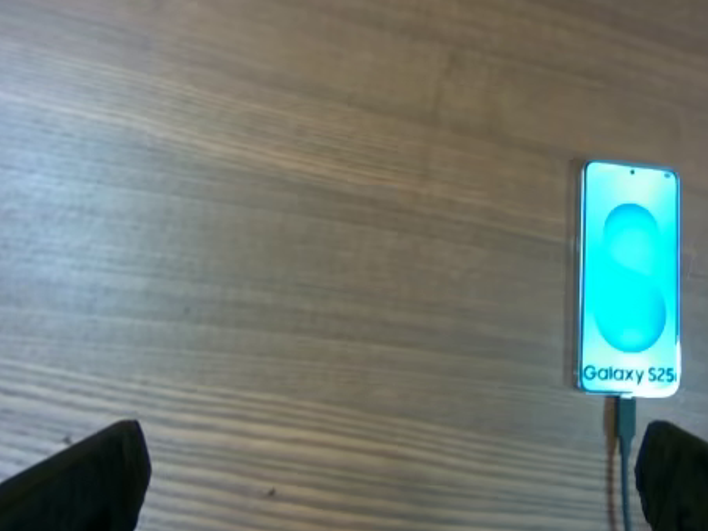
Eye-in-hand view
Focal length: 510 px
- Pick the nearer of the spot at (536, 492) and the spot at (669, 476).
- The spot at (669, 476)
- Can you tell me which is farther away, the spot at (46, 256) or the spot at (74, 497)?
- The spot at (46, 256)
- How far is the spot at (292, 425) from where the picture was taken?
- 27.8 cm
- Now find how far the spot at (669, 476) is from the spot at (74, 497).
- 9.4 cm
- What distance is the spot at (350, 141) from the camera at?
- 29.7 cm
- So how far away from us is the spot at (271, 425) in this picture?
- 27.7 cm
